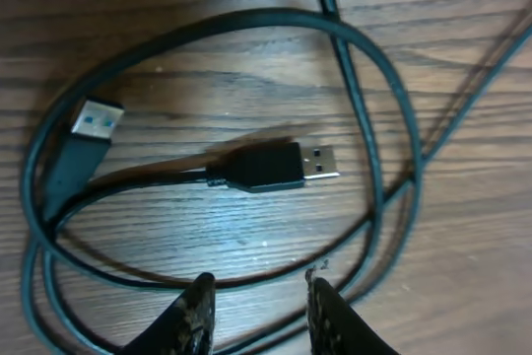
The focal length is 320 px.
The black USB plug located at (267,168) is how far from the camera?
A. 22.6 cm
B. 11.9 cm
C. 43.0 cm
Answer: B.
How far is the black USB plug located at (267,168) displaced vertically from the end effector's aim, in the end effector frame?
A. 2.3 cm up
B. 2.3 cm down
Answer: A.
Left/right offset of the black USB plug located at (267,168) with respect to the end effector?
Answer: 0.1 cm right
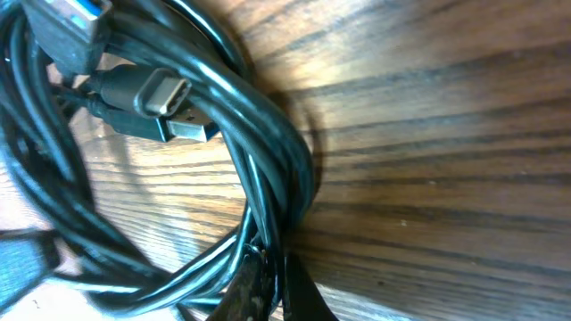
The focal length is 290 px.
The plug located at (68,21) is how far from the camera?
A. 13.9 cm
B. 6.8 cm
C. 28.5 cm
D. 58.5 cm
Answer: B.
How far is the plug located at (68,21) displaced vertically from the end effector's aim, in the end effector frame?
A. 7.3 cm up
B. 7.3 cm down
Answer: A.
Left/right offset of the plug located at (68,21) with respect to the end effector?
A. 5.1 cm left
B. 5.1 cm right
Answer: A.
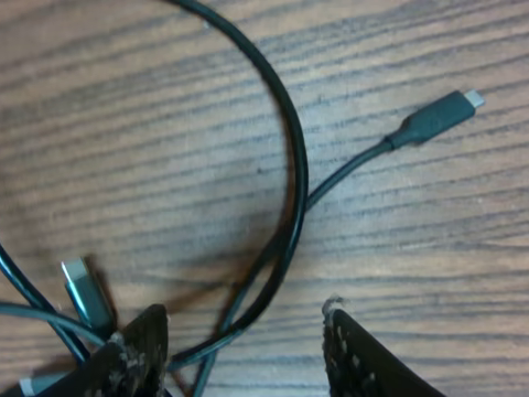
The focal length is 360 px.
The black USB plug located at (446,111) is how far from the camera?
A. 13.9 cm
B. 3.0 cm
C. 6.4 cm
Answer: A.
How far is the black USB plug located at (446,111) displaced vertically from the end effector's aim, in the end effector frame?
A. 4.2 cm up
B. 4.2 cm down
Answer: A.
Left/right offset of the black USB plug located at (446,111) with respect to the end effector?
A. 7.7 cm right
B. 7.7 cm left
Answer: A.
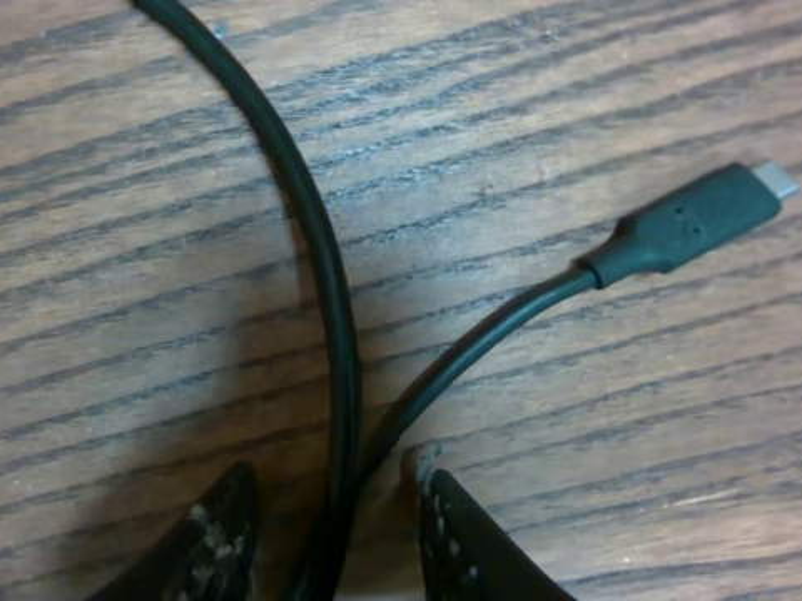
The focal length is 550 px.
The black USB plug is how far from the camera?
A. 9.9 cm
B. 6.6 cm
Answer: A.
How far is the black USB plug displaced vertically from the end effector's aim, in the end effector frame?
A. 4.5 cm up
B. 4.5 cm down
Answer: A.
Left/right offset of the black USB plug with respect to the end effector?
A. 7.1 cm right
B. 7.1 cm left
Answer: A.
